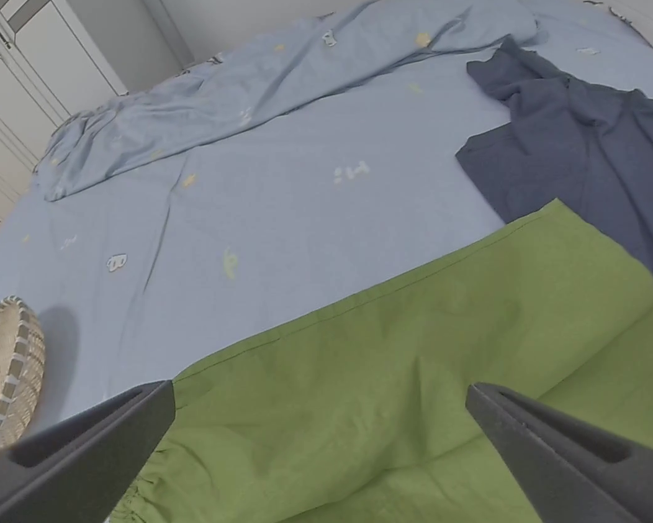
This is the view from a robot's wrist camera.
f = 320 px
Less than 93 cm from the camera: is that where the point at <205, 81> is?
Options: No | Yes

Yes

Say which is more distant from the camera: the point at <54, 119> or the point at <607, 224>.
Options: the point at <607, 224> | the point at <54, 119>

the point at <54, 119>

Next, the distance between the point at <205, 81> and the point at <54, 119>.
Options: 179.7 cm | 98.1 cm | 53.6 cm | 29.3 cm

98.1 cm

hey which is further back, the point at <480, 85> or the point at <439, 70>
Options: the point at <439, 70> | the point at <480, 85>

the point at <439, 70>

What's the distance to the point at <452, 392> from the camera position?
Options: 11.4 cm | 5.8 cm | 22.6 cm | 2.9 cm

22.6 cm

I'd like to know the distance between the point at <607, 224> and the point at <453, 331>.
Options: 20.6 cm | 55.1 cm | 12.6 cm | 33.7 cm

20.6 cm

